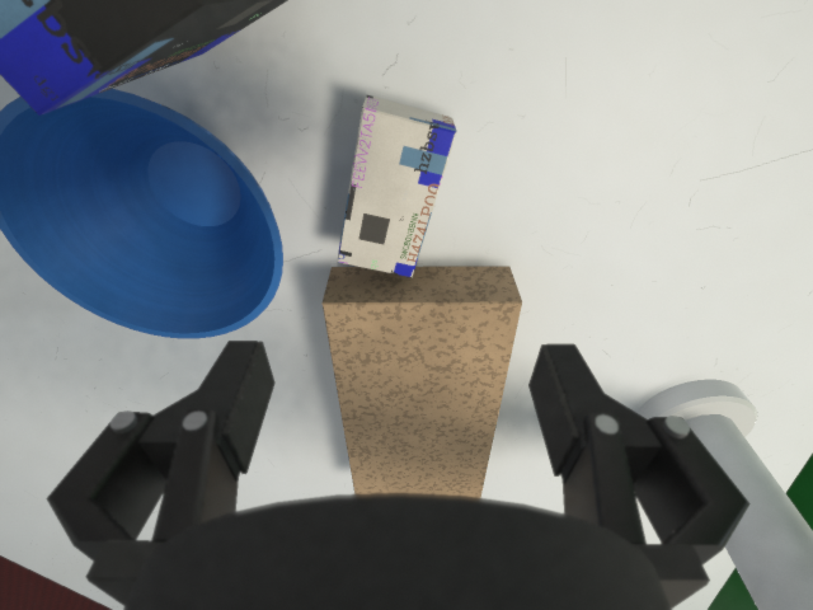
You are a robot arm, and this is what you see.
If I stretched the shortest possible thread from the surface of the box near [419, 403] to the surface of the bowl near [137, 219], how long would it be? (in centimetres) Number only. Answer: 4
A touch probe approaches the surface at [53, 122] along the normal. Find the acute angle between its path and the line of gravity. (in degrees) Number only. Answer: 63
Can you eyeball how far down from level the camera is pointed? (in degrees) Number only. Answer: 52
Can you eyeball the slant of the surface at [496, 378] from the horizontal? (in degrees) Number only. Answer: 0
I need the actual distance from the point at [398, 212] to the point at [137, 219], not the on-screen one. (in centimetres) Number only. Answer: 14
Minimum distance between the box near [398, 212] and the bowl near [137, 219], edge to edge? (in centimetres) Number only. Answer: 4
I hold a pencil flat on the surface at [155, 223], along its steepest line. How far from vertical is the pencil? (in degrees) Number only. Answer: 34
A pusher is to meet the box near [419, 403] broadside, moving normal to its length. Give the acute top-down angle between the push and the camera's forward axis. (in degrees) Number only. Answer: 90
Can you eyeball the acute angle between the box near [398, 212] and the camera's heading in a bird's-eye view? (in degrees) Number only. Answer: 14
